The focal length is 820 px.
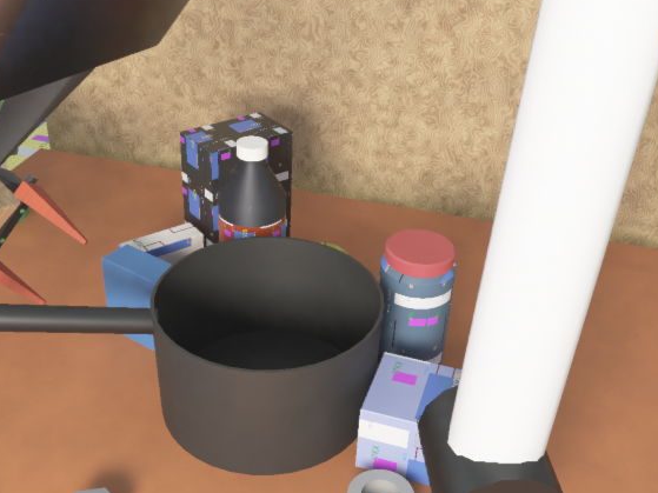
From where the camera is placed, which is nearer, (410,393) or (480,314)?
(480,314)

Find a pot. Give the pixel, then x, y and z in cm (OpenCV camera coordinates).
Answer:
(238,326), at (-9.2, 8.1, 84.2)

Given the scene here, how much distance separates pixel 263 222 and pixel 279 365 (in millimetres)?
141

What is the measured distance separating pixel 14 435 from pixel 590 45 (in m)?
0.589

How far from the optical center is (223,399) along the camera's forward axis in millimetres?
653

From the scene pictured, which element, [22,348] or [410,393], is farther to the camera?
[22,348]

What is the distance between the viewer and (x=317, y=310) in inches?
32.61

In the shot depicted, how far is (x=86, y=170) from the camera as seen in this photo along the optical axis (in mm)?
1143

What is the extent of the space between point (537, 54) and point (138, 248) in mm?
565

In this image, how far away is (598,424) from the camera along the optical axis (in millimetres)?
760

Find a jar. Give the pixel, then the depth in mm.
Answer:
[416,294], 749 mm

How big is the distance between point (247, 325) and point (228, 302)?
37 mm

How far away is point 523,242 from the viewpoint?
0.414 metres

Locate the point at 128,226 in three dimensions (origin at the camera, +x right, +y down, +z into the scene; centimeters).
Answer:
(-24.5, -2.5, 102.3)

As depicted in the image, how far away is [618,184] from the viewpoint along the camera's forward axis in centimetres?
39.5

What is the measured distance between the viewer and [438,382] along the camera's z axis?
70.2 centimetres

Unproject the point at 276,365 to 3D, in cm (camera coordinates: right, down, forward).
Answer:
(-5.2, 11.6, 80.8)

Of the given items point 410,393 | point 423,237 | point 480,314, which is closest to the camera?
point 480,314

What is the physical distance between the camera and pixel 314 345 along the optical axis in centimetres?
83.7
